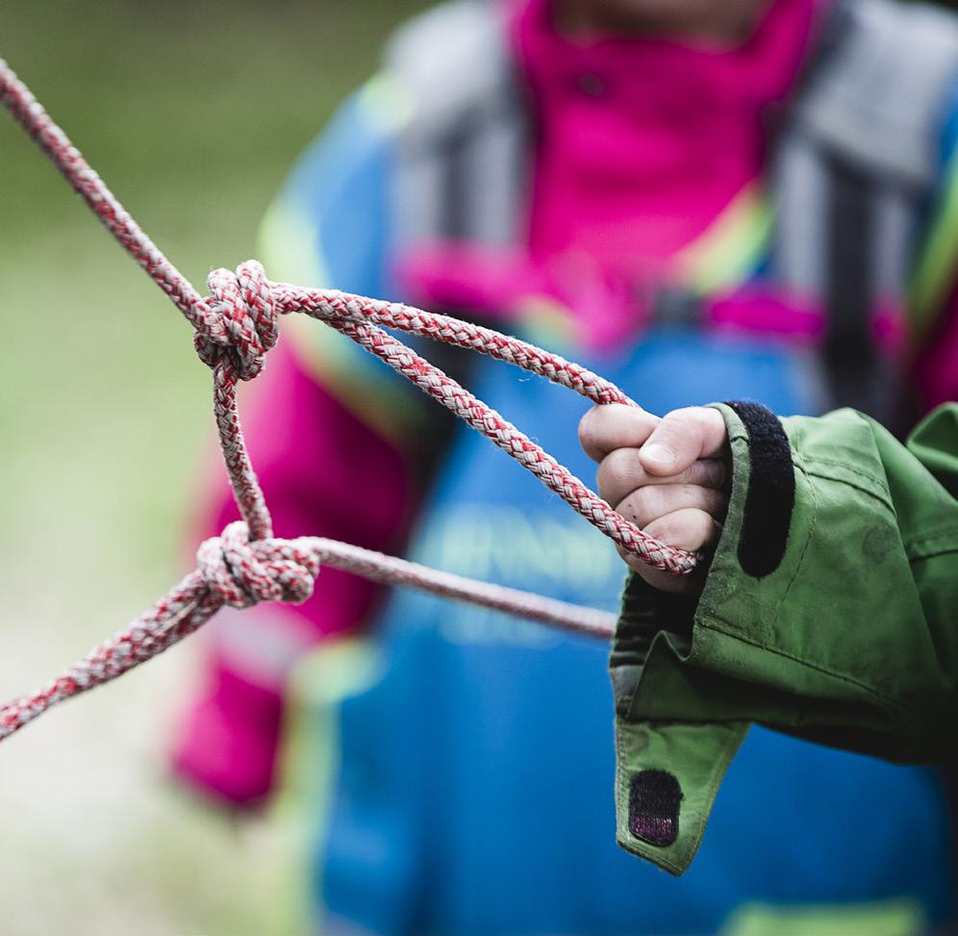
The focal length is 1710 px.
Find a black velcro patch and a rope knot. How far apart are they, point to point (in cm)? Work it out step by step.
Black velcro patch: pixel (765, 491), depth: about 55.2 cm
Rope knot: pixel (257, 568), depth: about 58.8 cm
Difference in the image plane: about 17.0 cm
Depth difference = 58.8 - 55.2 = 3.6 cm
Total distance = sqrt(difference in the image plane^2 + depth difference^2) = sqrt(17.0^2 + 3.6^2) = 17.4 cm
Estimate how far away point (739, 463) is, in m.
0.549
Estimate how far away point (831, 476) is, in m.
0.568
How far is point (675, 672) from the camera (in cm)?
57.0
